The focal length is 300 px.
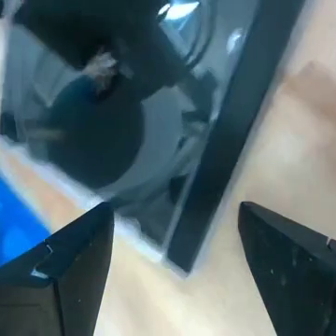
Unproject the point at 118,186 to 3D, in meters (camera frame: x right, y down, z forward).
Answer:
(-0.024, 0.009, 0.146)

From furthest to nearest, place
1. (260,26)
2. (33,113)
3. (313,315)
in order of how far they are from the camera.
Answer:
(33,113)
(260,26)
(313,315)

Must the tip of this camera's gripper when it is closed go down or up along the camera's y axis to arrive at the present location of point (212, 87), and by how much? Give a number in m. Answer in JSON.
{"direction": "up", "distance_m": 0.049}

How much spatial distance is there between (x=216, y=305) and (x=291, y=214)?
5.4 cm

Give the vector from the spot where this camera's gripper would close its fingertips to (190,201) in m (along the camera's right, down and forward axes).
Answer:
(0.004, -0.005, 0.017)

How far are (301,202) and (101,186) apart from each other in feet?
0.301

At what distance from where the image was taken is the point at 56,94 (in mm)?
158

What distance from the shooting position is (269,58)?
0.335 feet

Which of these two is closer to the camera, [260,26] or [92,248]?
[92,248]

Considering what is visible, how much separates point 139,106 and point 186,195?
43 millimetres

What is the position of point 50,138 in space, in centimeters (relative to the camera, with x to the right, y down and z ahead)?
(-6.5, -1.6, 16.6)

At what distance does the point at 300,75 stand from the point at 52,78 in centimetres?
11.9

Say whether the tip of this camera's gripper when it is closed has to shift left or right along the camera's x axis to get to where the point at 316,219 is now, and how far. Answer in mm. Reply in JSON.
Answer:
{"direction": "right", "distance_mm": 44}

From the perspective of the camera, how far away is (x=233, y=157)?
114 millimetres

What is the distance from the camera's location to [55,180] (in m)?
0.170

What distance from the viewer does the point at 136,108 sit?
13.3 centimetres

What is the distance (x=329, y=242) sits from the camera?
0.074 meters

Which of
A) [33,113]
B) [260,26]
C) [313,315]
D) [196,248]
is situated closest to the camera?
[313,315]

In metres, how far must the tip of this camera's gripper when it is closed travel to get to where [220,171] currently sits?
0.024

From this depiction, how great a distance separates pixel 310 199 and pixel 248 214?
0.079 feet

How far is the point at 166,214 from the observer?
13.4 centimetres

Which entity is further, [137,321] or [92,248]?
[137,321]

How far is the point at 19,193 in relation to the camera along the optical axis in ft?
0.625

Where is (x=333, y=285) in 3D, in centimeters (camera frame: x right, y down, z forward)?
(3.3, 2.3, 6.1)

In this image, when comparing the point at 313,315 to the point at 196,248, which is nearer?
the point at 313,315

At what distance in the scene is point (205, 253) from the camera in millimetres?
129
